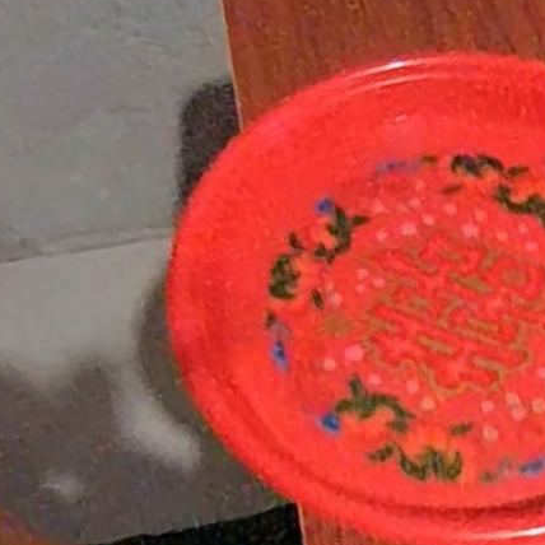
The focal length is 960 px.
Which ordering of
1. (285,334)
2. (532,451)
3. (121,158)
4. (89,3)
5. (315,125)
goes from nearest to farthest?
(532,451) < (285,334) < (315,125) < (89,3) < (121,158)

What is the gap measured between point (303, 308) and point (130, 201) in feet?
2.257

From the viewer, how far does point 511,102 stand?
1.614ft

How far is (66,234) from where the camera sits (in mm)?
1141

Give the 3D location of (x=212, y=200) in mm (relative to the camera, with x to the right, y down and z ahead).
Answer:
(-30, -36, 479)

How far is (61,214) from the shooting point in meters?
1.115

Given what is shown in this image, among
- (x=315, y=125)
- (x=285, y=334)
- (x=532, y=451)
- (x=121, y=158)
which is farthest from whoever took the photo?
(x=121, y=158)

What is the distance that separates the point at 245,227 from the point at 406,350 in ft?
0.337

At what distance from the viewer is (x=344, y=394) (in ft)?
1.400

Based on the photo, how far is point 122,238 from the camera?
1158mm

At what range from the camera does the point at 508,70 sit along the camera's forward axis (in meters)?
0.497

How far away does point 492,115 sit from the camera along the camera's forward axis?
0.493m

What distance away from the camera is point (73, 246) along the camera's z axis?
3.800 feet

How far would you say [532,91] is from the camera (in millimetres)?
492

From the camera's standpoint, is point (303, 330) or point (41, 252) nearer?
point (303, 330)

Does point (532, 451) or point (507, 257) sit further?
point (507, 257)

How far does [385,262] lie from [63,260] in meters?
0.825

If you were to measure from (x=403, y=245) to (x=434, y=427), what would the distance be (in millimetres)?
98

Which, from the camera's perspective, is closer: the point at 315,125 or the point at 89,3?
the point at 315,125

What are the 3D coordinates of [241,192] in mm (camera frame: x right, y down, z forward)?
(-16, -40, 484)

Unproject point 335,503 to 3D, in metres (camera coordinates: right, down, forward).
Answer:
(0.025, 0.090, 0.378)

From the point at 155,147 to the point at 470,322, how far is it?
67.2 centimetres

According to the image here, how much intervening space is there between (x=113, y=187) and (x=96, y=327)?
0.263 metres
